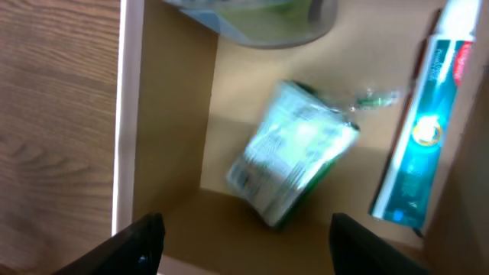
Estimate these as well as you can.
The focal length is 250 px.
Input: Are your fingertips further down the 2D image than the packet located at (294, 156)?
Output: yes
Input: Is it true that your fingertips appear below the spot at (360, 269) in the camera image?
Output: no
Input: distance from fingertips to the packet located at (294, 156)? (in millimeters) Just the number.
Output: 83
